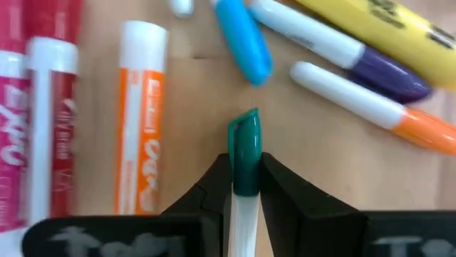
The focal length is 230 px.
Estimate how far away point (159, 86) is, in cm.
10.2
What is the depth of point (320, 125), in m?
0.11
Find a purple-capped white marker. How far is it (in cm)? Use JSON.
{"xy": [375, 71], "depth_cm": 9.8}
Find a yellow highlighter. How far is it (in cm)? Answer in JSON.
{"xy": [377, 20], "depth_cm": 9.2}
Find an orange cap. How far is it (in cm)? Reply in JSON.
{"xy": [422, 128], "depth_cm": 10.0}
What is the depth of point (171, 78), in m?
0.11
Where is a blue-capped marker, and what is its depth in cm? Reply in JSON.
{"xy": [244, 38], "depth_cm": 9.6}
